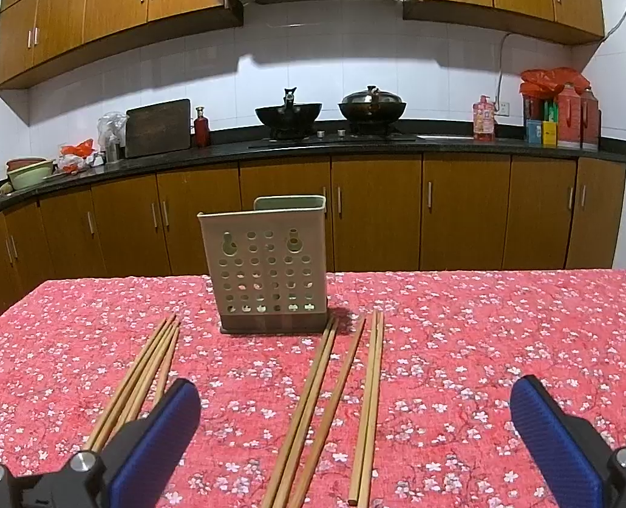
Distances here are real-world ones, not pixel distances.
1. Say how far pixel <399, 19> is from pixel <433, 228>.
1.2 meters
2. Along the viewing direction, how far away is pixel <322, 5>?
1.7 meters
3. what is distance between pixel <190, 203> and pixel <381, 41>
1.3 meters
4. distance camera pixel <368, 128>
1.7 meters
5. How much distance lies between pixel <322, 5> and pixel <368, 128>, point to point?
0.8 meters
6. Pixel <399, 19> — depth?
1.7 meters
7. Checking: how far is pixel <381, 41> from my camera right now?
1.8 meters
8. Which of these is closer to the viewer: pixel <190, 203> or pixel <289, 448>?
pixel <289, 448>
